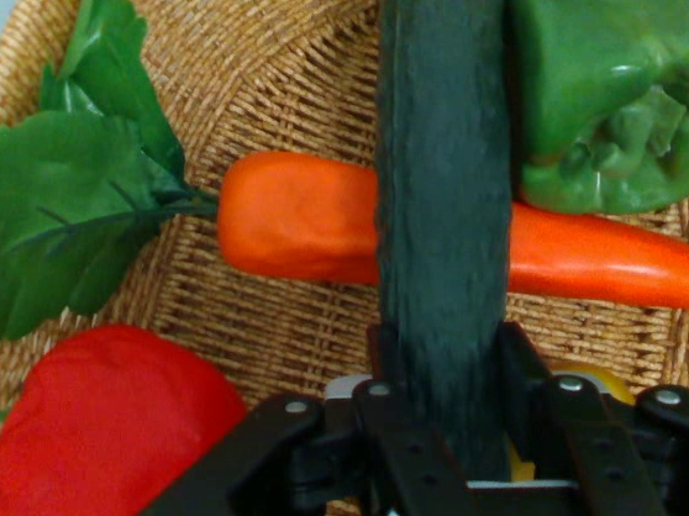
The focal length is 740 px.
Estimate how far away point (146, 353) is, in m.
0.218
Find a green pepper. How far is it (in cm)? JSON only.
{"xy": [603, 90], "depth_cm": 20.3}
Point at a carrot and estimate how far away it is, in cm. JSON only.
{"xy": [301, 222], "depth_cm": 24.5}
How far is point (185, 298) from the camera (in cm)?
27.2
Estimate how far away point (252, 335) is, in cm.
26.7
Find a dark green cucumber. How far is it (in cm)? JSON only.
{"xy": [442, 233], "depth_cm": 19.0}
